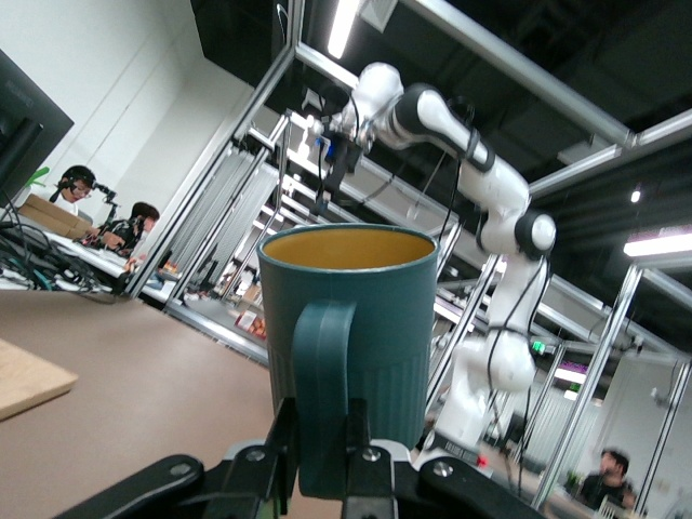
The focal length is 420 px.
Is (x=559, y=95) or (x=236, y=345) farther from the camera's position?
(x=236, y=345)

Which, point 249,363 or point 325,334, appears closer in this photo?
point 325,334

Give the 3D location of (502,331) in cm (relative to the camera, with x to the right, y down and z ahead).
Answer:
(35.9, 15.8, 98.1)

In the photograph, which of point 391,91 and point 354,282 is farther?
point 391,91

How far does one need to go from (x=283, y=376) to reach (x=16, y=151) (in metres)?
1.172

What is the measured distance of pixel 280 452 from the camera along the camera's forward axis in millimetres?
123

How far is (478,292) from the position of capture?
5.620ft

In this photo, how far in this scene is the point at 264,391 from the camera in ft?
3.912

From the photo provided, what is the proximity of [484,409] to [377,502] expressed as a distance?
0.995 meters

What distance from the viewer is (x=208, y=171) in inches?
62.57

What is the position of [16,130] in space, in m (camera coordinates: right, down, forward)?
(-0.772, -0.311, 0.966)

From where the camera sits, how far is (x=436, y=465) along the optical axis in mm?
110

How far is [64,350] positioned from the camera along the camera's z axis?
2.195 feet

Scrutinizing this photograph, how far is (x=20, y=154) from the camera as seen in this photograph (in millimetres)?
1005

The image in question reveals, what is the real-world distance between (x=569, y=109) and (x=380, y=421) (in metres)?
1.447

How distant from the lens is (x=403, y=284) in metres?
0.145

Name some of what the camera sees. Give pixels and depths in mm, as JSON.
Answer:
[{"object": "cup", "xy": [367, 314], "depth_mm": 143}]

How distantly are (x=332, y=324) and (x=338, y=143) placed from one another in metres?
0.793
